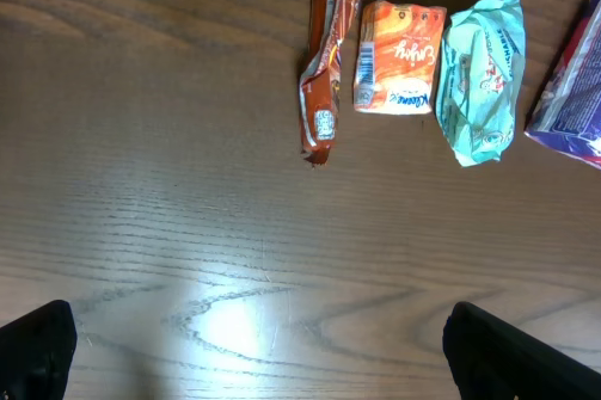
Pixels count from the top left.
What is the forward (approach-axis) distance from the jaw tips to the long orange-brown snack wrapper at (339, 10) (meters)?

0.198 meters

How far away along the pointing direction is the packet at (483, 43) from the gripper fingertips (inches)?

8.0 inches

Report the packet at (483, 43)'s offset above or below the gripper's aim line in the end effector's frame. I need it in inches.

Up 1.8 inches

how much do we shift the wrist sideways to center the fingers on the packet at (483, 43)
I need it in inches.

Right 5.9 inches

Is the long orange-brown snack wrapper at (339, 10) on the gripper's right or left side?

Right

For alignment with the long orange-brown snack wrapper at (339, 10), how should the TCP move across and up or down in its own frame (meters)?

Right 0.051 meters, up 0.065 meters

